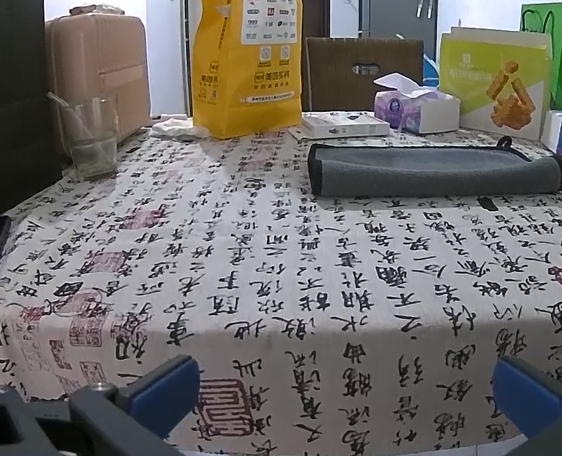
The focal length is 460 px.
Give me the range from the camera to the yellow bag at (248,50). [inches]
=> 27.6in
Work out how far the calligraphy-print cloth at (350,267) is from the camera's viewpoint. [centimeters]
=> 33.2cm
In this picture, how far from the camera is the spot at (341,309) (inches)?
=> 11.0in
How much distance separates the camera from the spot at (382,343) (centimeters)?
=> 25.9cm
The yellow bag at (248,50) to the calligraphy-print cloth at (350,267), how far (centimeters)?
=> 49.4cm
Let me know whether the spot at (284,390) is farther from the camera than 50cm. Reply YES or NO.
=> NO
